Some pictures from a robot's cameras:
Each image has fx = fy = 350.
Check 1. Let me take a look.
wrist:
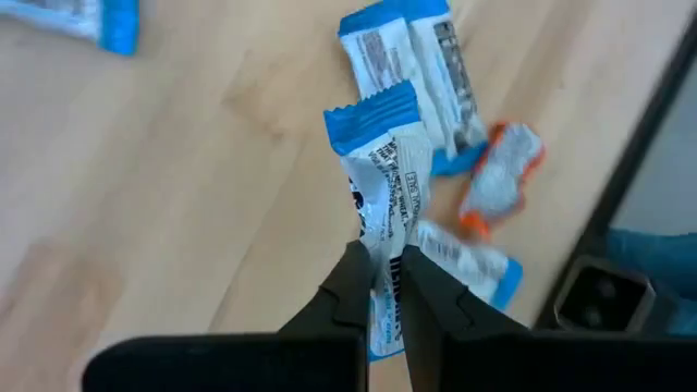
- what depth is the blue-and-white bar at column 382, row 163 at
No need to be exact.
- About 0.10 metres.
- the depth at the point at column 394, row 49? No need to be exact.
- About 0.17 metres.
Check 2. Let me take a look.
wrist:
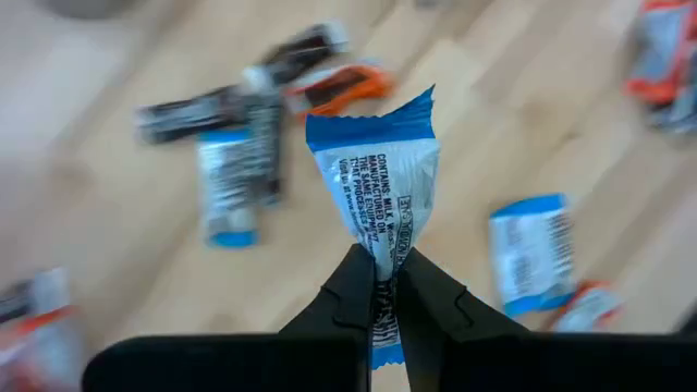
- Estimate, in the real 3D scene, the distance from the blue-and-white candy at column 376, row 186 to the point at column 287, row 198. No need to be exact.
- About 0.20 metres.
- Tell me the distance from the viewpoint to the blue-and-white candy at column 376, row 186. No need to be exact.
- About 0.09 metres.
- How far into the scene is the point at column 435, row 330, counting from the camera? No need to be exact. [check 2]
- About 0.06 metres.
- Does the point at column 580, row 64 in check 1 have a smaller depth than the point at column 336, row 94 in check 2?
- Yep.
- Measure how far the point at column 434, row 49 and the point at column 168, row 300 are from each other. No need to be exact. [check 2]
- About 0.29 metres.
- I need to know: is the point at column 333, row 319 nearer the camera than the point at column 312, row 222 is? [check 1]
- Yep.
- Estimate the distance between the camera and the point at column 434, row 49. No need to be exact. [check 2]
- About 0.28 metres.
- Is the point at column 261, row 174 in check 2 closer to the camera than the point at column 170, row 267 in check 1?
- Nope.
